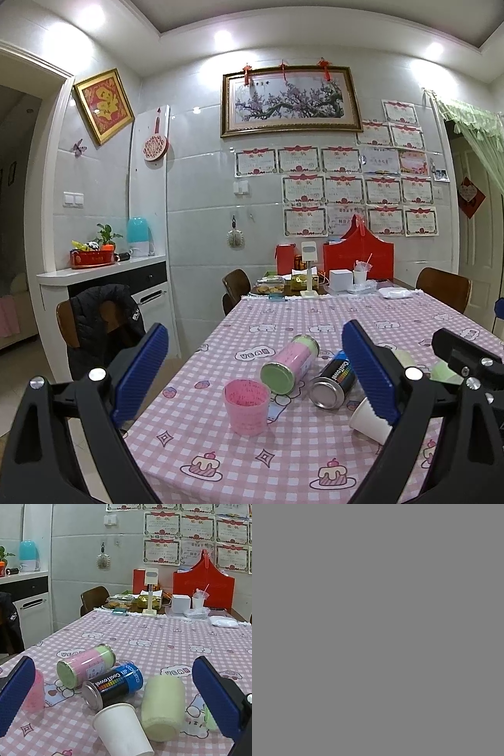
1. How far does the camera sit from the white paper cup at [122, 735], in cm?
The depth of the white paper cup at [122, 735] is 24.4 cm.
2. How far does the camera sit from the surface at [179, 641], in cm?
The depth of the surface at [179, 641] is 68.6 cm.
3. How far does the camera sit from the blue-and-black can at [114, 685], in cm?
The depth of the blue-and-black can at [114, 685] is 35.4 cm.
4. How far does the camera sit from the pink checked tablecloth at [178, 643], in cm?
The depth of the pink checked tablecloth at [178, 643] is 67.4 cm.
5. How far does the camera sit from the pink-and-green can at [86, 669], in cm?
The depth of the pink-and-green can at [86, 669] is 41.2 cm.
